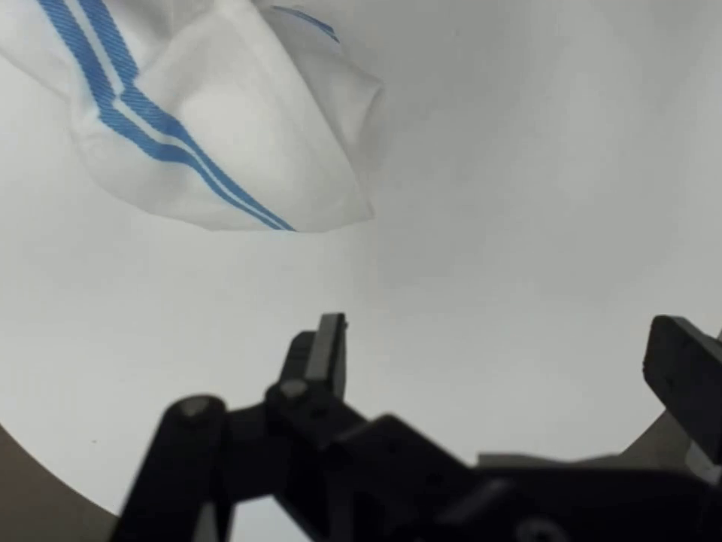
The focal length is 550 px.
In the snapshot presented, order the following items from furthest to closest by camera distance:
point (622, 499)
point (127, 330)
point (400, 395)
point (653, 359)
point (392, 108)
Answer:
1. point (400, 395)
2. point (127, 330)
3. point (392, 108)
4. point (653, 359)
5. point (622, 499)

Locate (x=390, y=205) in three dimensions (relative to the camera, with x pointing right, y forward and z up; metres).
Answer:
(0.031, 0.572, 0.068)

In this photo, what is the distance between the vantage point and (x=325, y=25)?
498 mm

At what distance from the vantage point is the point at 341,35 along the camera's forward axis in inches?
20.03

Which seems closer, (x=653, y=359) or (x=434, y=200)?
(x=653, y=359)

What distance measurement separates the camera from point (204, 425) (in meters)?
0.105

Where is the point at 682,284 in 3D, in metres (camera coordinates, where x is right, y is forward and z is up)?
(0.385, 0.641, -0.016)

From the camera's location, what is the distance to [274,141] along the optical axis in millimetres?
320

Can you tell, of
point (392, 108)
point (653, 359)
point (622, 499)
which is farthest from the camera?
point (392, 108)

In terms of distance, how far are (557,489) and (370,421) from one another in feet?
0.110

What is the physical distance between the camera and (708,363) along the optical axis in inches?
5.04

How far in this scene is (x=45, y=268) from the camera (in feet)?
1.853

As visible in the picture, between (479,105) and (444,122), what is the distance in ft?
0.124

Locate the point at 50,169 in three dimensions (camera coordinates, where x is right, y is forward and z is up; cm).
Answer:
(-28.7, 53.0, 9.4)

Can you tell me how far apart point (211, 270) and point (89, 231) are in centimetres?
12.0

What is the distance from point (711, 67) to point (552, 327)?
321 mm

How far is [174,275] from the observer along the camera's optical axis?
0.580 metres

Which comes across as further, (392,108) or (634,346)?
(634,346)

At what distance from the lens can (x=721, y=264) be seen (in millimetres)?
636

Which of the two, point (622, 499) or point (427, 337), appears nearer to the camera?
point (622, 499)

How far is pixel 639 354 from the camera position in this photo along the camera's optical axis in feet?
2.204

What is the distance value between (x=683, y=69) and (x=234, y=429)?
60.9cm

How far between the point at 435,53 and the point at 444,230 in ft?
0.580
